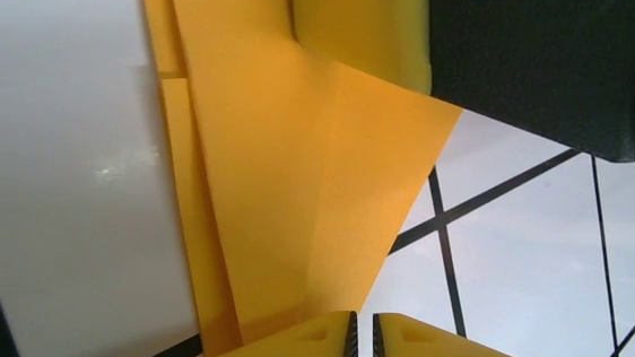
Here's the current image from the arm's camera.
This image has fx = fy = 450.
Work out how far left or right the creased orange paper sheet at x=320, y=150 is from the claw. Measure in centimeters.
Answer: left: 1.1 centimeters
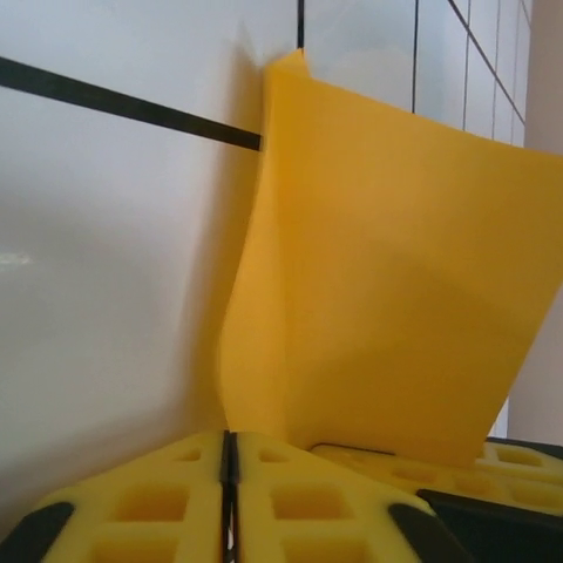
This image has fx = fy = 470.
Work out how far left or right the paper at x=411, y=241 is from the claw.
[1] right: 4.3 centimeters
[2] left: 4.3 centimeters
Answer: 1
